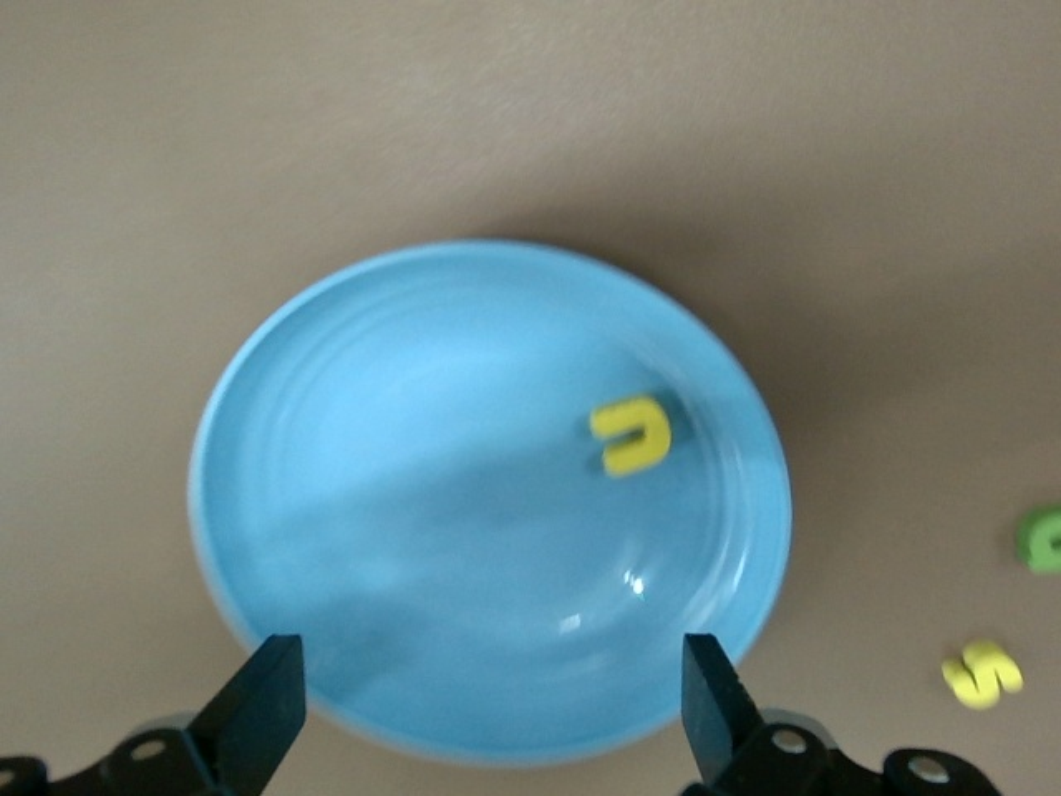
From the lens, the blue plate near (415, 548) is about 23.8 cm away.
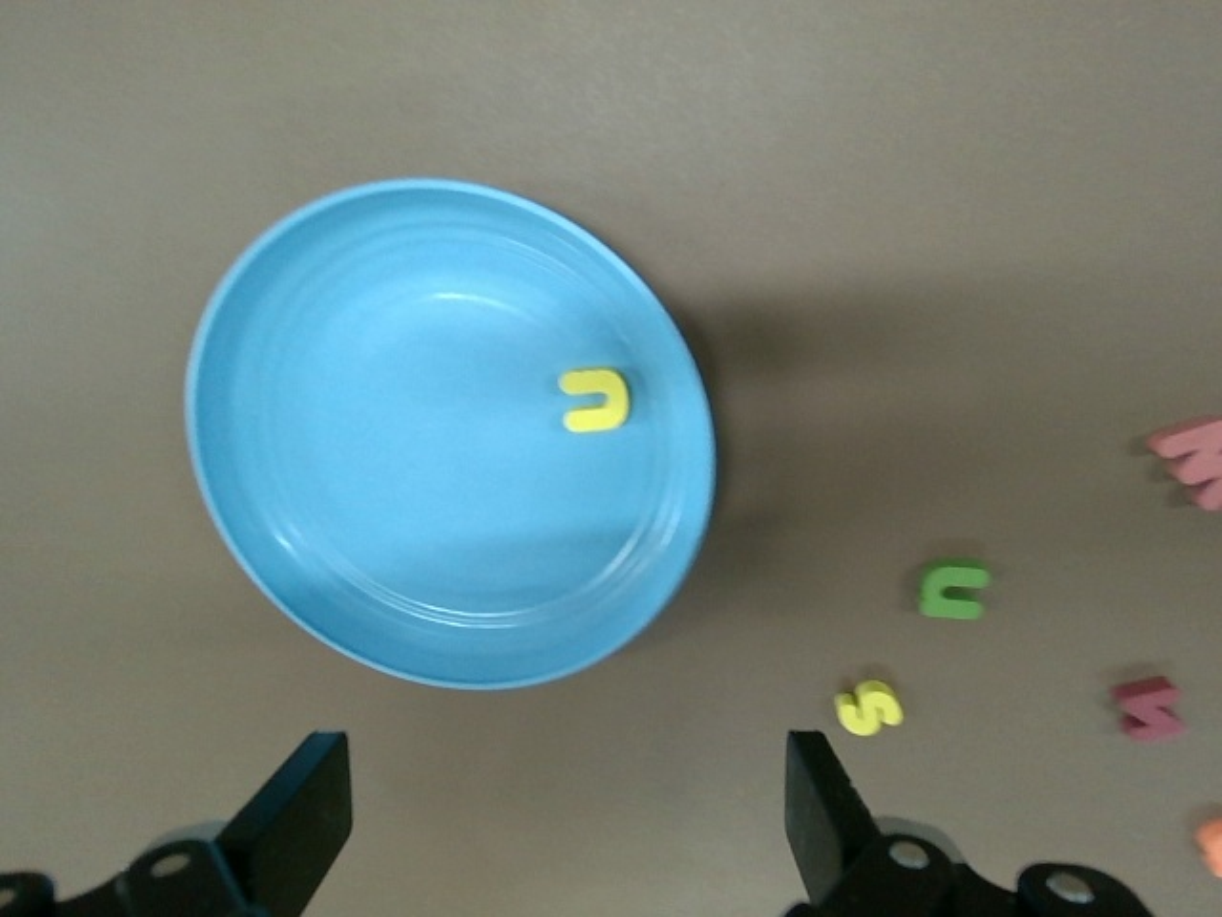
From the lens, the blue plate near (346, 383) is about 28.7 cm away.
